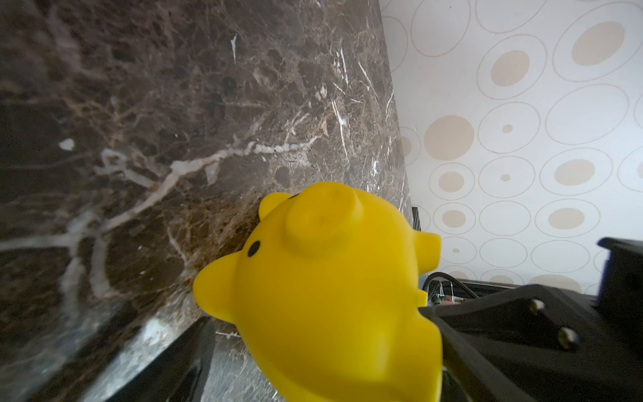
fingertip move to the yellow piggy bank: Left by 0.000 m, up by 0.025 m and back by 0.006 m
